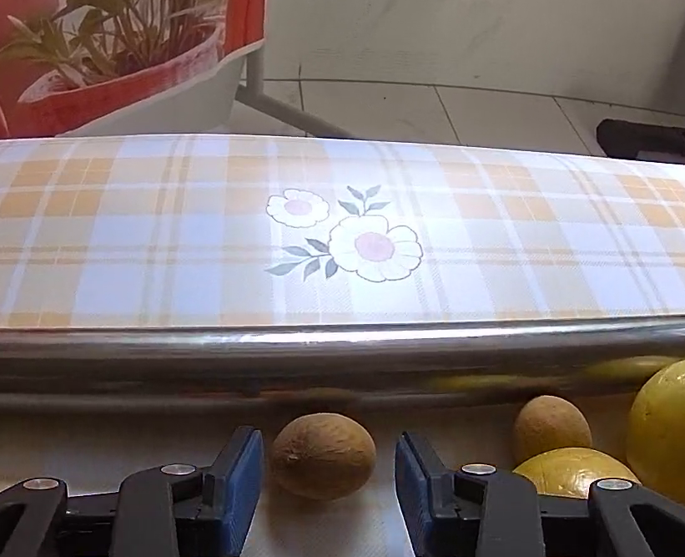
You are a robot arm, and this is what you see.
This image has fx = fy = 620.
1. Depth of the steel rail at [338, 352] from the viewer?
about 18 centimeters
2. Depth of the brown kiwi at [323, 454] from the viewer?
about 17 centimeters
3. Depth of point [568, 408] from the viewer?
about 18 centimeters
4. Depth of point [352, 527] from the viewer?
about 17 centimeters
